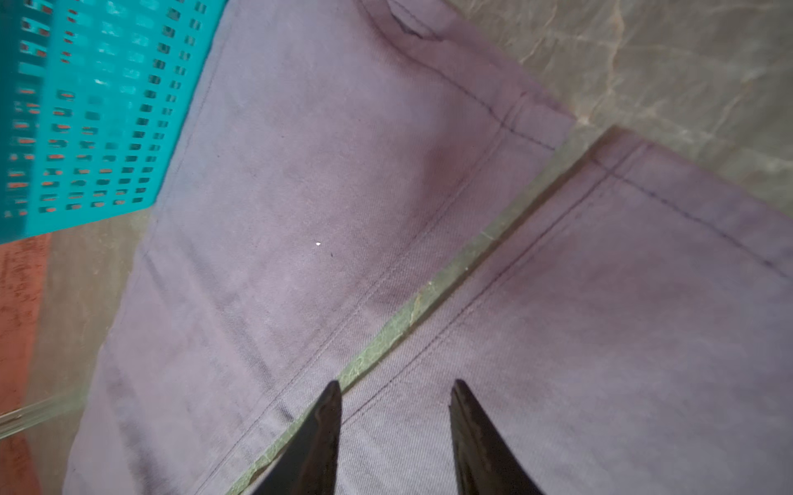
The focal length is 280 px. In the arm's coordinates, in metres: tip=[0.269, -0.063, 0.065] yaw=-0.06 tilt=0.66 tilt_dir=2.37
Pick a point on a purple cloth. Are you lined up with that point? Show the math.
Purple cloth: pixel (367, 133)
Spot straight below the gripper: (443, 342)
Gap right in the image ~ -0.041 m
Gap up in the image ~ 0.103 m
Image right, in the arm's axes = (cos(yaw), sin(yaw)) = (cos(-0.06), sin(-0.06)) = (0.998, -0.060)
Image up, in the arm's axes = (-sin(yaw), cos(yaw)) = (0.060, 0.998)
Move = gap right * image right + gap up * image up = -0.041 * (0.998, -0.060) + 0.103 * (0.060, 0.998) = (-0.035, 0.105) m
Target = tip + move = (0.269, -0.063) + (-0.035, 0.105) = (0.234, 0.042) m
Distance to move = sqrt((-0.035)**2 + 0.105**2) = 0.111 m
Lined up (within 0.02 m)? 0.111 >= 0.02, so no
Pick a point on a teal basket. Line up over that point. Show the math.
Teal basket: pixel (100, 62)
Spot straight below the gripper: (443, 342)
Gap right in the image ~ -0.205 m
Gap up in the image ~ 0.153 m
Image right, in the arm's axes = (cos(yaw), sin(yaw)) = (cos(-0.06), sin(-0.06)) = (0.998, -0.060)
Image up, in the arm's axes = (-sin(yaw), cos(yaw)) = (0.060, 0.998)
Move = gap right * image right + gap up * image up = -0.205 * (0.998, -0.060) + 0.153 * (0.060, 0.998) = (-0.195, 0.165) m
Target = tip + move = (0.269, -0.063) + (-0.195, 0.165) = (0.074, 0.102) m
Distance to move = sqrt((-0.195)**2 + 0.165**2) = 0.255 m
Lined up before moving (within 0.02 m)? 0.255 >= 0.02, so no
